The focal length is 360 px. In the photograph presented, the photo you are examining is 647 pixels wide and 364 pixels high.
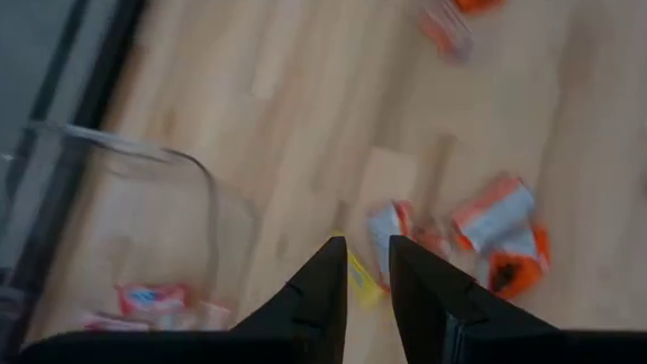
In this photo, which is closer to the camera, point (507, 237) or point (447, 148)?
point (507, 237)

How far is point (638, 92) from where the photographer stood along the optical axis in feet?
0.926

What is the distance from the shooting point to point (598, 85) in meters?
0.288

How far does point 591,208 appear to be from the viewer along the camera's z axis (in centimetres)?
27.3

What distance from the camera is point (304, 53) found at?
1.086ft

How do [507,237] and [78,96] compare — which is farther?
[78,96]

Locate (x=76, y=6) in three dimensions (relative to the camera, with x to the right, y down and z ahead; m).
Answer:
(-0.247, -0.176, 0.368)

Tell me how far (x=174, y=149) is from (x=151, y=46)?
0.110 m

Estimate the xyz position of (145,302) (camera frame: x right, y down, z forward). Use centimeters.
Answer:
(-14.9, 10.1, 30.2)

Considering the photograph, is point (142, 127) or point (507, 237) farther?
point (142, 127)

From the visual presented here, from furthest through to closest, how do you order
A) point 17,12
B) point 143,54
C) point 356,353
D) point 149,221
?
point 17,12 → point 143,54 → point 149,221 → point 356,353

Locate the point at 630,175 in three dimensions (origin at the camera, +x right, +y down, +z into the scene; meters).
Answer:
(0.236, -0.005, 0.273)

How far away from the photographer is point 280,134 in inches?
12.66

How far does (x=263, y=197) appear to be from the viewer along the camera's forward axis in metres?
0.314

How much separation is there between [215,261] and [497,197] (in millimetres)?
233

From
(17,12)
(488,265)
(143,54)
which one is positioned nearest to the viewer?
(488,265)

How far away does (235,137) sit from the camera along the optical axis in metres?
0.328

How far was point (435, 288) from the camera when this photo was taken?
0.231 ft

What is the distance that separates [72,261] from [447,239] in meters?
0.330

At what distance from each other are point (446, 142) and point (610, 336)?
0.916 feet

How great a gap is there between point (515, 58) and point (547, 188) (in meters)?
0.111

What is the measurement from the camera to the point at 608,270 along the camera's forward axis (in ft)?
0.867

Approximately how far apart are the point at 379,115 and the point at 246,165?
12.3 centimetres
